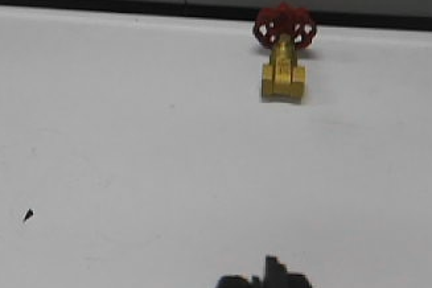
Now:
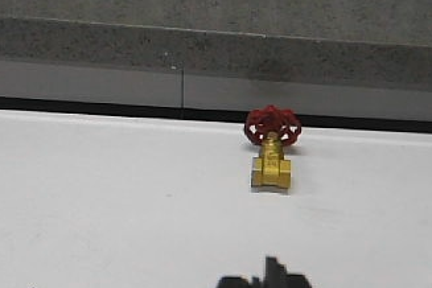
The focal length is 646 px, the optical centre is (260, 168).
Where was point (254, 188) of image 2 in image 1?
[264, 98]
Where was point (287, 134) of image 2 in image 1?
[301, 35]
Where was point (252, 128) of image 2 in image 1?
[263, 30]
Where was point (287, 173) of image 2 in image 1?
[300, 82]
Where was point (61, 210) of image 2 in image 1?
[57, 122]
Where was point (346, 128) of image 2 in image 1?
[366, 26]
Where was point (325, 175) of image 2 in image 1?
[342, 81]
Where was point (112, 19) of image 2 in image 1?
out of view
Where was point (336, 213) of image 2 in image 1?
[352, 125]
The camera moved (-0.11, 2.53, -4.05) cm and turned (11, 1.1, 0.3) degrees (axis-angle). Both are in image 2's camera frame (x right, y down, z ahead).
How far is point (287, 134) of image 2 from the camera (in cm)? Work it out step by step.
Same point in image 1: (301, 35)
Lens distortion: small
Without the rotation = (301, 35) rotated by (-11, -1.1, -0.3) degrees = (287, 161)
Shift in y = 161 - 134 = 27 px
Pixels from centre = 161 - 168 = -7 px
Depth = (focal length * move down - pixels from centre * move ahead) / shift = (646 * 2.53 - (-7) * (-4.05)) / 27 = (1634.38 - 28.35) / 27 = 1606.03 / 27 = 59.5 cm
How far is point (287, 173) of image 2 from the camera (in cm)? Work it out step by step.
Same point in image 1: (300, 82)
Lens distortion: small
Without the rotation = (300, 82) rotated by (-11, -1.1, -0.3) degrees = (287, 206)
Shift in y = 206 - 173 = 33 px
Pixels from centre = 206 - 168 = 38 px
Depth = (focal length * move down - pixels from centre * move ahead) / shift = (646 * 2.53 - 38 * (-4.05)) / 33 = (1634.38 - (-153.9)) / 33 = 1788.28 / 33 = 54.2 cm
